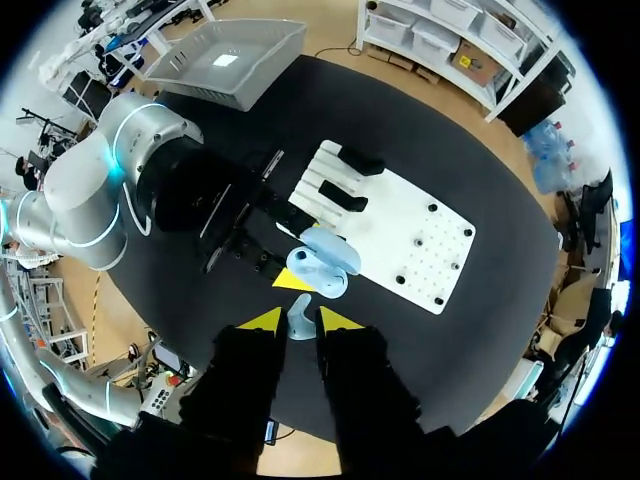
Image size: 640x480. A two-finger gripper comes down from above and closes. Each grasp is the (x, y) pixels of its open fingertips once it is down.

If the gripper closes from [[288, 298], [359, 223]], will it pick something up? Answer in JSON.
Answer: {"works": true}

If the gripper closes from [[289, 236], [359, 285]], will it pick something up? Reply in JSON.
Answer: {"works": true}

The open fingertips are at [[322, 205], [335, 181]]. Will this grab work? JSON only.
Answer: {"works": true}

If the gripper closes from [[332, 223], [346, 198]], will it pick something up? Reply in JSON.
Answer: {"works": false, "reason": "finger_hits_object"}

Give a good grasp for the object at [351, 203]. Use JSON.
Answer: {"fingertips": [[334, 212], [348, 187]]}

